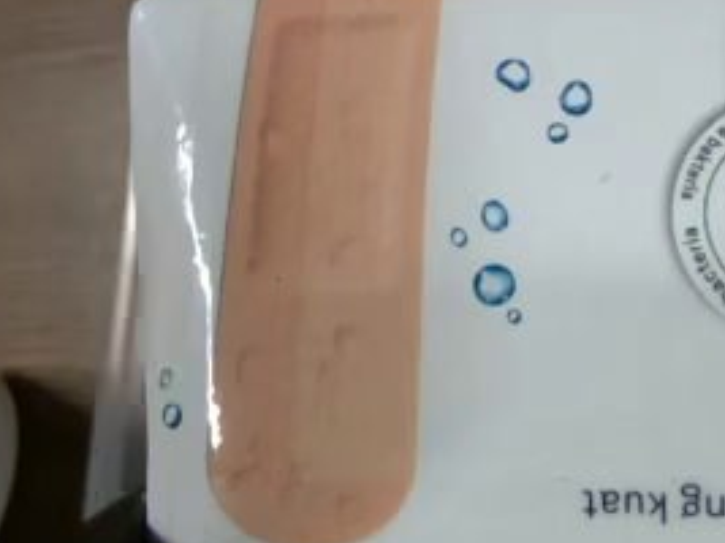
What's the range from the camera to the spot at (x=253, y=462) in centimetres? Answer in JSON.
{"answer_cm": 8.8}
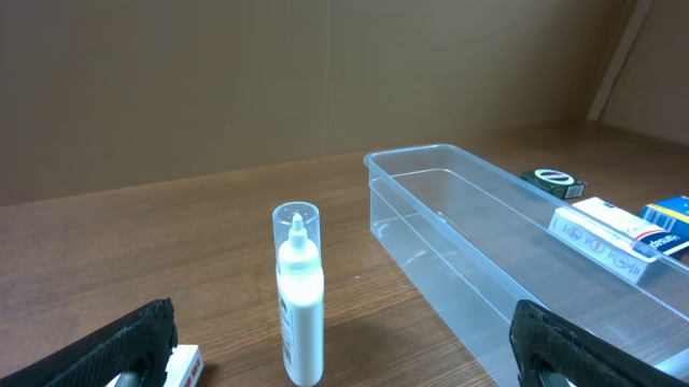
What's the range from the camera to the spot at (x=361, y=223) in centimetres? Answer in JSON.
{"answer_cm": 46.9}
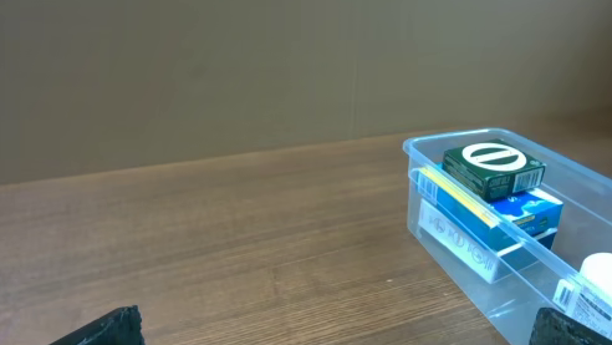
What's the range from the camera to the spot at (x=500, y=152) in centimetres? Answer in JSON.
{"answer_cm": 35.8}
